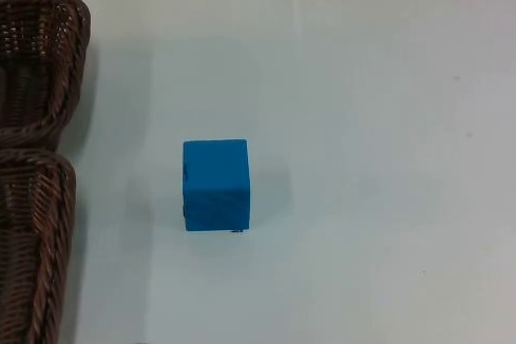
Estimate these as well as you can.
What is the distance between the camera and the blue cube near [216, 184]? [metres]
0.452 metres
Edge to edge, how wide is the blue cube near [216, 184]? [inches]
1.8 inches
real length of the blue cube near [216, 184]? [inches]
2.6 inches
